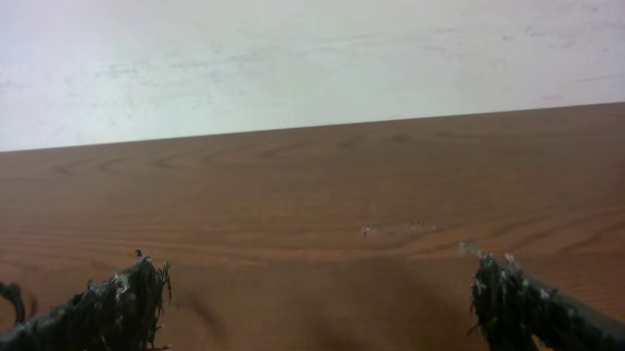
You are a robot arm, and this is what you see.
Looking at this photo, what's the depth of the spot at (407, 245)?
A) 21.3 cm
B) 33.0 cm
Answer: B
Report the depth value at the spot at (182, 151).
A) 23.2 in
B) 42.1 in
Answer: A
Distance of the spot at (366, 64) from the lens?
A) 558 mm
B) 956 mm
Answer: A
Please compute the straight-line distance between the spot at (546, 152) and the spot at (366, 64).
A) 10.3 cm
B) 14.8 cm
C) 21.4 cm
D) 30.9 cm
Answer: D
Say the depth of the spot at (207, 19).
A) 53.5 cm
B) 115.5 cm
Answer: A
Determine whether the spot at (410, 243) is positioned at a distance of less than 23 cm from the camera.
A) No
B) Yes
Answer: A
